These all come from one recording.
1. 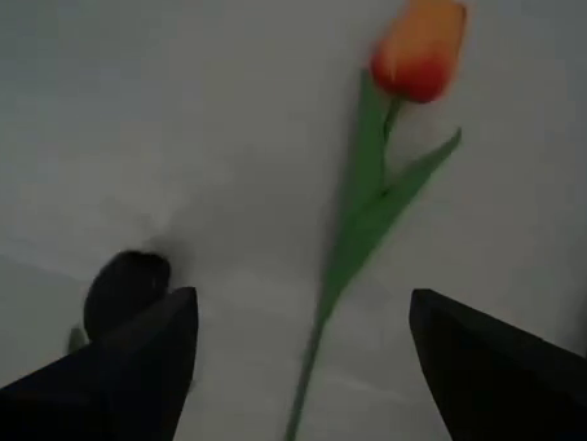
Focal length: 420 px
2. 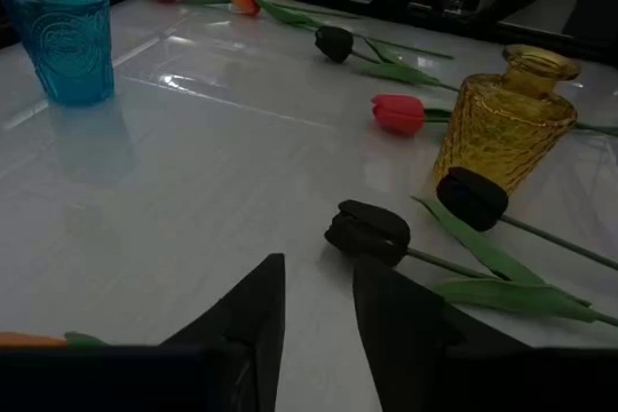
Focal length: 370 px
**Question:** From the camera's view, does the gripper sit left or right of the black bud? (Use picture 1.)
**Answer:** right

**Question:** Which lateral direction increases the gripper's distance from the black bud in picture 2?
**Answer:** left

